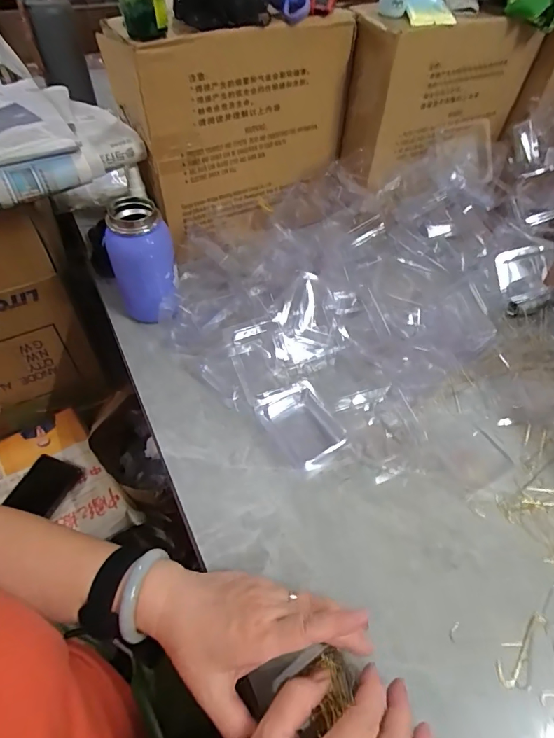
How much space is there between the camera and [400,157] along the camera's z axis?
2.057 ft

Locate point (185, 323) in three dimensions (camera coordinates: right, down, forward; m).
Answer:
(-0.119, -0.059, 0.548)

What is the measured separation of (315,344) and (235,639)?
0.323m

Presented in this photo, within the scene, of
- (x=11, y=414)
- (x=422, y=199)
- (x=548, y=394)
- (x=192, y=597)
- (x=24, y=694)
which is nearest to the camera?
(x=24, y=694)

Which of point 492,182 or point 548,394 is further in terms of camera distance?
point 492,182

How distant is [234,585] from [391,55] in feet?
1.979

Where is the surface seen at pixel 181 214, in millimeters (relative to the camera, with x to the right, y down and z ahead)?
(-132, -212, 577)

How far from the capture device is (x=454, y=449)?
45.5cm

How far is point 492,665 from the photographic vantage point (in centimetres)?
33.6

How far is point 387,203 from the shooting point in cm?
60.0

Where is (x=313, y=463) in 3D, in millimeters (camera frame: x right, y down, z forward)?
(38, 98, 436)

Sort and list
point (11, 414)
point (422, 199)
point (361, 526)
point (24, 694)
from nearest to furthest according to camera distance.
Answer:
point (24, 694), point (361, 526), point (422, 199), point (11, 414)

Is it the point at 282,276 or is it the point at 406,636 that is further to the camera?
the point at 282,276

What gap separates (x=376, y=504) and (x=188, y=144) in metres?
0.468

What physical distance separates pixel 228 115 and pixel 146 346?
0.303m

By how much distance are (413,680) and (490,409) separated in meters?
0.291

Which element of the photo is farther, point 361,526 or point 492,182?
point 492,182

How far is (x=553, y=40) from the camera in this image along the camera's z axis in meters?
0.596

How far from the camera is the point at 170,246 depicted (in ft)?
1.642

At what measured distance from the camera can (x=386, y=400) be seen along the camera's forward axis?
19.16 inches

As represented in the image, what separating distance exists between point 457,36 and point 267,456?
22.33 inches

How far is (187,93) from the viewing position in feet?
1.548

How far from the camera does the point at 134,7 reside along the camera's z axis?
1.350 ft
